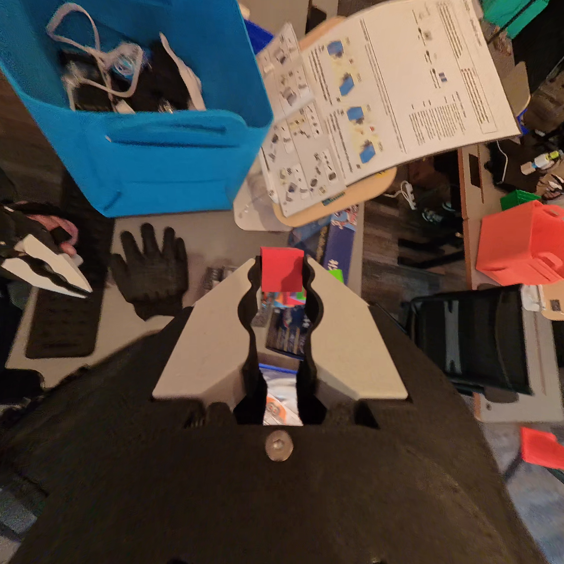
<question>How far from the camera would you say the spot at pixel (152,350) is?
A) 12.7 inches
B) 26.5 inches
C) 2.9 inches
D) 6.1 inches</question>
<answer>C</answer>
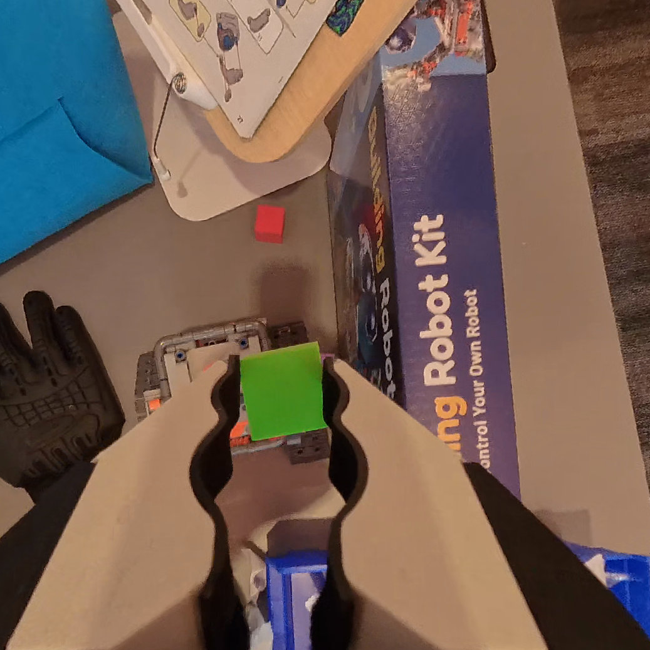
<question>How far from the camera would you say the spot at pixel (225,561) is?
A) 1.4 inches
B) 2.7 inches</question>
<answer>B</answer>
